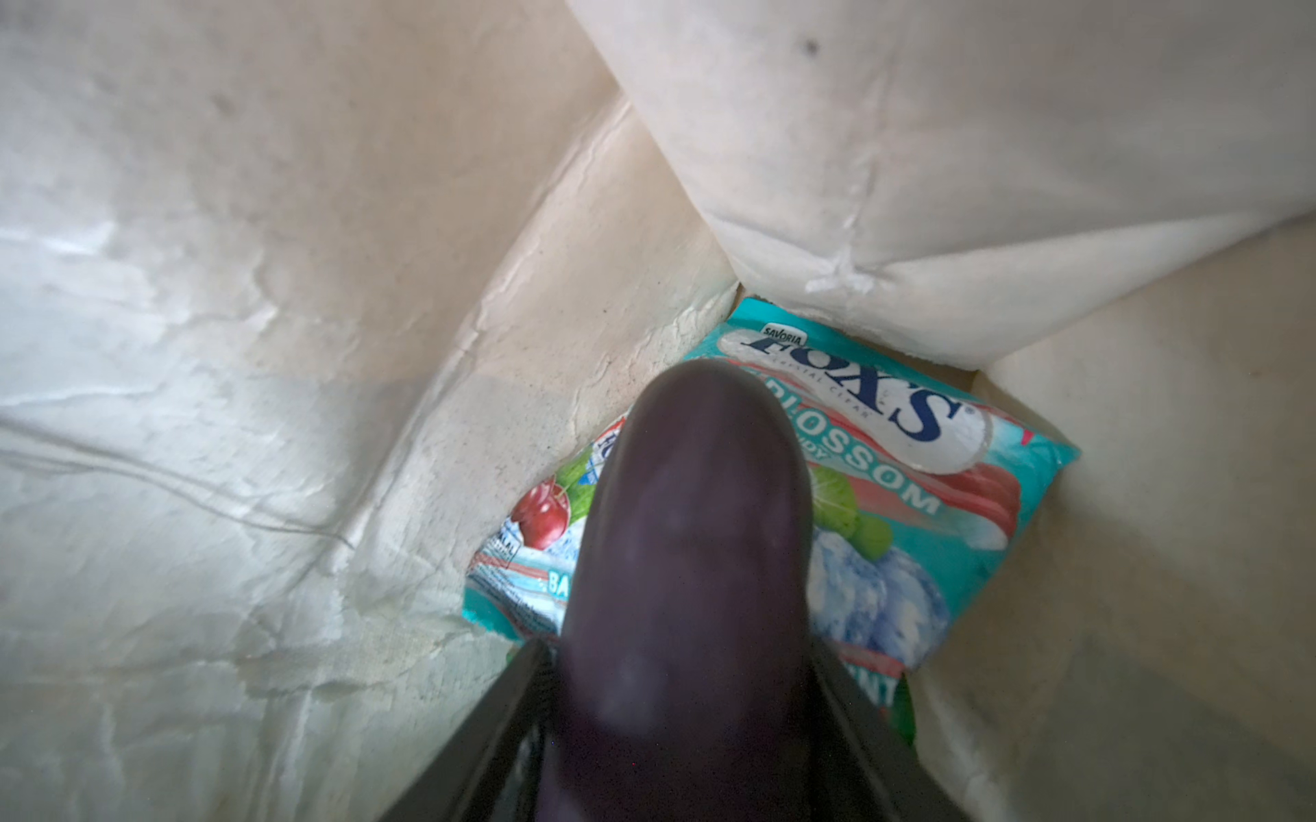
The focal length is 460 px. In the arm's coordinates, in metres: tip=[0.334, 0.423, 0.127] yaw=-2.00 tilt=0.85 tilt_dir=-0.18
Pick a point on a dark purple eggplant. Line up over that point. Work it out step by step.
Dark purple eggplant: pixel (691, 555)
Going straight down, the gripper lands at: (669, 662)
Gap right in the image ≈ 0.011 m
Gap up in the image ≈ 0.018 m
Image right, in the arm's axes = (cos(yaw), sin(yaw)) = (cos(-2.00), sin(-2.00)) = (-0.416, -0.909)
Image up, in the arm's axes = (-sin(yaw), cos(yaw)) = (0.909, -0.416)
Move = gap right × image right + gap up × image up = 0.011 × (-0.416, -0.909) + 0.018 × (0.909, -0.416) = (0.012, -0.017) m
Goal = tip + move = (0.334, 0.423) + (0.012, -0.017) = (0.346, 0.406) m
Distance to move = √(0.012² + (-0.017)²) = 0.021 m
Lined up already (within 0.02 m)? 0.021 ≥ 0.02, so no
